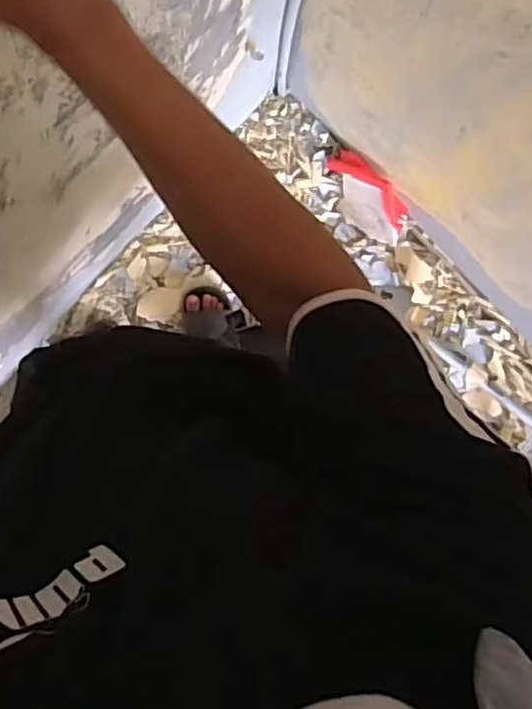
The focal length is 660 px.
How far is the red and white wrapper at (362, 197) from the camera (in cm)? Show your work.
Opposite edges: (326, 162), (404, 230)
Actual size ~ 21.4 cm
Apparent size = sqrt((404 - 326)**2 + (230 - 162)**2) = 103 px
Distance = focal length * actual size / apparent size = 660 * 21.4 / 103 = 137.1 cm
